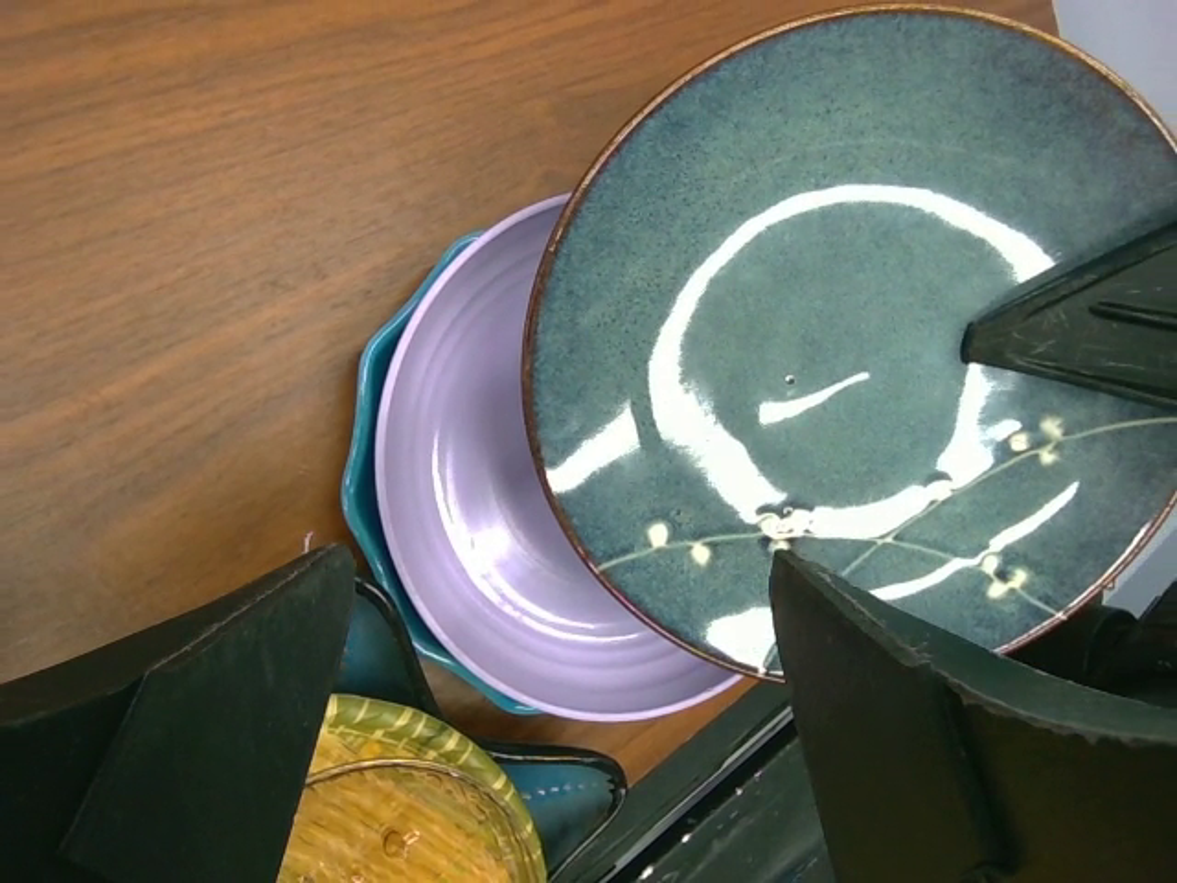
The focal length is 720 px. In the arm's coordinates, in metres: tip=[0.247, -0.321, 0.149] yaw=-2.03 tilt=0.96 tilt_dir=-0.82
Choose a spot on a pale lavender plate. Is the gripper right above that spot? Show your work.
Pale lavender plate: pixel (497, 580)
Where the gripper would land: (427, 528)
Offset right in the image ≈ 0.028 m
Offset up in the image ≈ -0.021 m
Image right, in the arm's axes = (cos(yaw), sin(yaw)) = (cos(-2.03), sin(-2.03)) = (-0.443, -0.896)
Image up, in the arm's axes = (-sin(yaw), cos(yaw)) = (0.896, -0.443)
Move = offset right * image right + offset up * image up = 0.028 * (-0.443, -0.896) + (-0.021) * (0.896, -0.443) = (-0.031, -0.016) m
New position = tip + move = (0.247, -0.321) + (-0.031, -0.016) = (0.216, -0.337) m
Length of the move = sqrt((-0.031)^2 + (-0.016)^2) = 0.035 m
Lined up (within 0.02 m)? 0.035 >= 0.02, so no
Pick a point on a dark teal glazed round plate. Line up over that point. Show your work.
Dark teal glazed round plate: pixel (769, 267)
Where the gripper would land: (427, 528)
Offset right in the image ≈ 0.088 m
Offset up in the image ≈ 0.084 m
Image right, in the arm's axes = (cos(yaw), sin(yaw)) = (cos(-2.03), sin(-2.03)) = (-0.443, -0.896)
Image up, in the arm's axes = (-sin(yaw), cos(yaw)) = (0.896, -0.443)
Move = offset right * image right + offset up * image up = 0.088 * (-0.443, -0.896) + 0.084 * (0.896, -0.443) = (0.036, -0.116) m
New position = tip + move = (0.247, -0.321) + (0.036, -0.116) = (0.283, -0.437) m
Length of the move = sqrt(0.036^2 + (-0.116)^2) = 0.121 m
Already lined up (within 0.02 m)? 0.121 >= 0.02, so no
